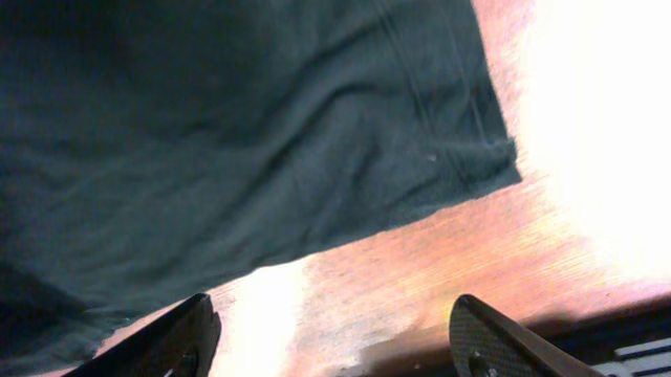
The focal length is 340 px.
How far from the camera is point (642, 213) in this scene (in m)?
0.179

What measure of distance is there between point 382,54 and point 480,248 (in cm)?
13.0

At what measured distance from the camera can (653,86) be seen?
0.485 ft

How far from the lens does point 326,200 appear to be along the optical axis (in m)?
0.209

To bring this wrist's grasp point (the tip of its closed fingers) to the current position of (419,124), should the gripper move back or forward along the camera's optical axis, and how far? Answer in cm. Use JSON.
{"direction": "forward", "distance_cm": 7.9}

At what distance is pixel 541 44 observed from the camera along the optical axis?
0.147 meters

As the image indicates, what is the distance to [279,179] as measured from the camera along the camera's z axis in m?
0.207

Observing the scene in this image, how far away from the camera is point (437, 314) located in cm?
24.6

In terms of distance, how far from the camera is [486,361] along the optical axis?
0.252ft

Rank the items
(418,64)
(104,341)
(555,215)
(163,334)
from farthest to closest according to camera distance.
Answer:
1. (104,341)
2. (555,215)
3. (418,64)
4. (163,334)

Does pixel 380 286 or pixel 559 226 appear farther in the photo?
pixel 380 286

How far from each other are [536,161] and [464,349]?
125 millimetres

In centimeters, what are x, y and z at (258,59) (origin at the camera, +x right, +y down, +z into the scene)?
(-3.7, -6.5, 17.2)

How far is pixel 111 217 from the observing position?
0.251 meters

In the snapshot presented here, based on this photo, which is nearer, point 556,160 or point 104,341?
point 556,160

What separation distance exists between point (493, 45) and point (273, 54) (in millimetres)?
103

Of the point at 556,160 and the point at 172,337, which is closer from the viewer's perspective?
the point at 172,337

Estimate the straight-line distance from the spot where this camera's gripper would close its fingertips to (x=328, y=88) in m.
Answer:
0.116

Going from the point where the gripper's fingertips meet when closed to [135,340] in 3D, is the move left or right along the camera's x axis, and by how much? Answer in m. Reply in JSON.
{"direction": "left", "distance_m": 0.038}

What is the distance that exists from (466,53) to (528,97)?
1.46 inches

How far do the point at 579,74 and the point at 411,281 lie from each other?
0.500ft

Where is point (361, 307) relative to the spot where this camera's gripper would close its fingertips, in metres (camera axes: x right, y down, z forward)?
(0.022, 0.056, 0.161)

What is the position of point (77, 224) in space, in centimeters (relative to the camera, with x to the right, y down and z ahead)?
(-19.8, 2.9, 26.2)

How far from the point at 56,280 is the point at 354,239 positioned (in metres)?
0.283

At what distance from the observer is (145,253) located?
0.871 feet

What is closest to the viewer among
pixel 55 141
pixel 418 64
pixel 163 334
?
pixel 163 334

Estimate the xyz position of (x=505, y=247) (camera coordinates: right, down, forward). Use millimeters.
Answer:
(105, 36, 205)
